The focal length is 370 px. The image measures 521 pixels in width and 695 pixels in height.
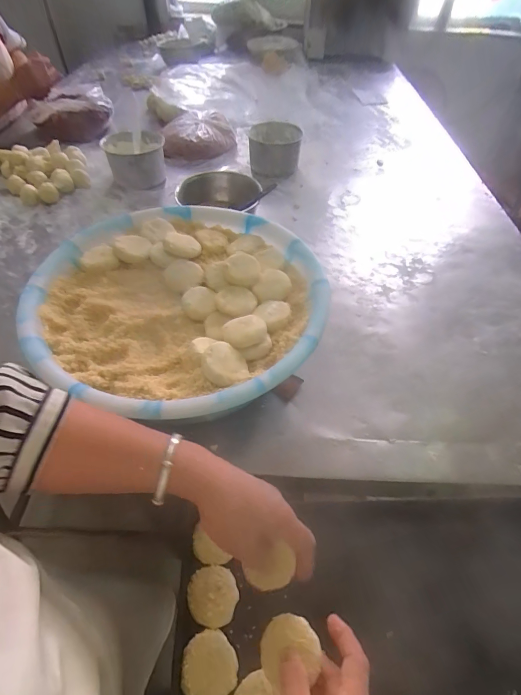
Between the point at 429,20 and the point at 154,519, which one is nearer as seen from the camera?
the point at 154,519

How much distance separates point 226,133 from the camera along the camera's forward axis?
106.4 cm

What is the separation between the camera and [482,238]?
83.8cm

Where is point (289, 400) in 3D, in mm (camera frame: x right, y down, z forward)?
(45, 81, 563)

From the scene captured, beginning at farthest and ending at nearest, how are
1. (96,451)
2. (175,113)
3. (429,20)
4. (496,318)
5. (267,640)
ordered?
(429,20) > (175,113) > (496,318) > (267,640) > (96,451)

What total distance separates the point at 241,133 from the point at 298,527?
1134 mm

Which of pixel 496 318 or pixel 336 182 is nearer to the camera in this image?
pixel 496 318

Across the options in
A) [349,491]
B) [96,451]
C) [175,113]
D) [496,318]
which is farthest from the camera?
[175,113]

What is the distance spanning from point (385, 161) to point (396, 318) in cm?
59.4

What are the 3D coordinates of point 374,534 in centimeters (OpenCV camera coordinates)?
(15.4, 25.3, 50.1)

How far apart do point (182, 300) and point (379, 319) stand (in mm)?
344

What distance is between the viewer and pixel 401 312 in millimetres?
674

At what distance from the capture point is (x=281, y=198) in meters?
0.917

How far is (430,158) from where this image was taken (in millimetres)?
1069

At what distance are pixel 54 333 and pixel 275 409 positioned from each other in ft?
1.046

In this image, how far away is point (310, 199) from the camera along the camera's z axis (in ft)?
3.015

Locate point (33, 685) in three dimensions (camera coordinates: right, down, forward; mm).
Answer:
(-128, 191, 209)

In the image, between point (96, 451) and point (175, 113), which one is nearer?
point (96, 451)

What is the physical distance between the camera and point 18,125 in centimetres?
115.7

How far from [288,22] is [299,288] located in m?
1.670

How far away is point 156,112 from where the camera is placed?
1.161m

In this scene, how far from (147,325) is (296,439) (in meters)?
0.260

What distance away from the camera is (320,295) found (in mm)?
505
